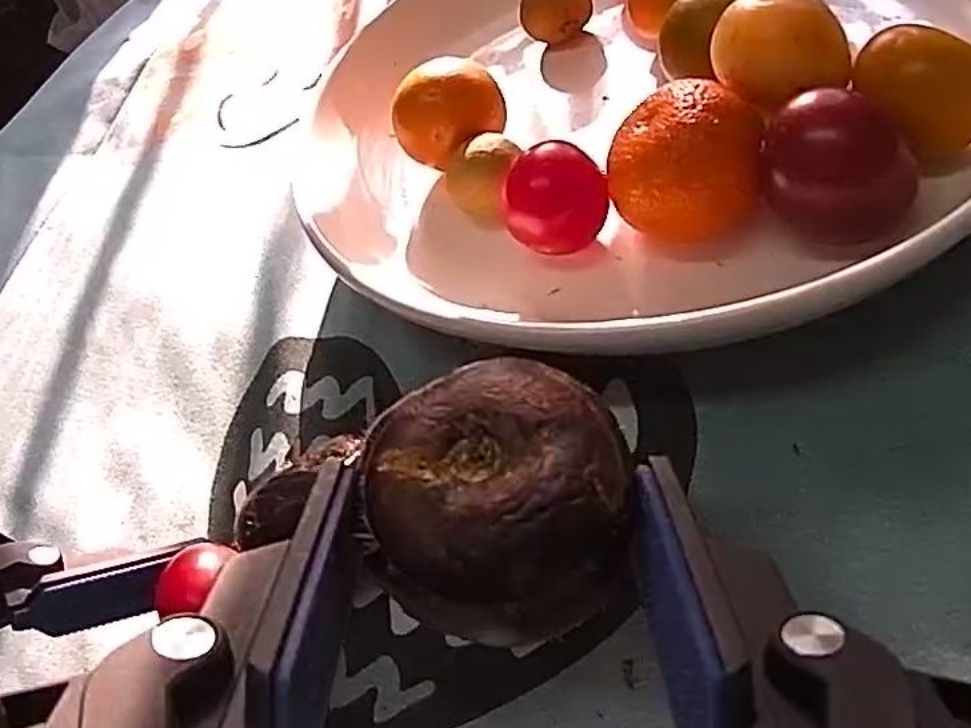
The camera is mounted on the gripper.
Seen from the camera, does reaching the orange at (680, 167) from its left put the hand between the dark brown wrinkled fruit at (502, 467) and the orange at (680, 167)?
yes
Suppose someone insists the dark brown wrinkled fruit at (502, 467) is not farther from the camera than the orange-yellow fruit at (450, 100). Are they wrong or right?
right
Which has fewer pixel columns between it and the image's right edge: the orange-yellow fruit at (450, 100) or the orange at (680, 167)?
the orange
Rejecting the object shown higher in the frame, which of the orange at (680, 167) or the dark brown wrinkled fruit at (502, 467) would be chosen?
the dark brown wrinkled fruit
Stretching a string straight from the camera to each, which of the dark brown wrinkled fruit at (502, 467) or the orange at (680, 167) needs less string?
the dark brown wrinkled fruit
